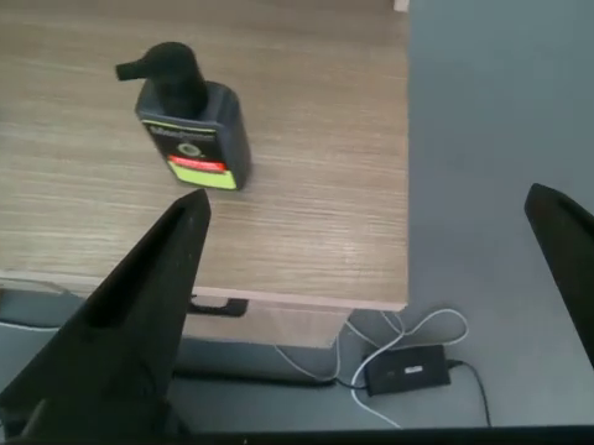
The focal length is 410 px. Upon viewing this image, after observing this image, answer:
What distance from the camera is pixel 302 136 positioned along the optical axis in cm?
39.9

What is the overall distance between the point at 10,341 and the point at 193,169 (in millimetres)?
952

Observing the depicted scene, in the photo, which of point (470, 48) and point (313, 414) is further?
point (470, 48)

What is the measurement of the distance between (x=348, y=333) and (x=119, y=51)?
0.808 m

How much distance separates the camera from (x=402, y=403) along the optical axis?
966 millimetres

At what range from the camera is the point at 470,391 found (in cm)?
97.3

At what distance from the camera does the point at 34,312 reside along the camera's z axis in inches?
40.88

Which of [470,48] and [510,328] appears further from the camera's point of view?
[470,48]

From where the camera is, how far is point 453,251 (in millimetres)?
1122

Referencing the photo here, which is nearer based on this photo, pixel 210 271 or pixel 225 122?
pixel 225 122

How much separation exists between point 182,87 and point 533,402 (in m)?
1.114

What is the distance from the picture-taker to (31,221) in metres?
0.363

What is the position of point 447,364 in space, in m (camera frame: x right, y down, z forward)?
(0.380, 0.358, 0.990)

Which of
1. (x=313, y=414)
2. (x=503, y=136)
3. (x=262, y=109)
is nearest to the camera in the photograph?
(x=262, y=109)

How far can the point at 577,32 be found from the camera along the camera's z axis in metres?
1.472

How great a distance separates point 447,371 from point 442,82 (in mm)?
934

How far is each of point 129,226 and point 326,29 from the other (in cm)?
30.2

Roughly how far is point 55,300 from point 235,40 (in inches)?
35.09

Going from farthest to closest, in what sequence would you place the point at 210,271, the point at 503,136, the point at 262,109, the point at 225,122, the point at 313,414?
1. the point at 503,136
2. the point at 313,414
3. the point at 262,109
4. the point at 210,271
5. the point at 225,122

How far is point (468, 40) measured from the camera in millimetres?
1423

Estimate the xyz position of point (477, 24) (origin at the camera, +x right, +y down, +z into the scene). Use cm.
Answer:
(67.9, -75.1, 146.0)

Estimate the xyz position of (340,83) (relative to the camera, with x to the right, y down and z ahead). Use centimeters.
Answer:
(4.7, -14.8, 42.7)

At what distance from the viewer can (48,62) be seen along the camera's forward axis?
435mm
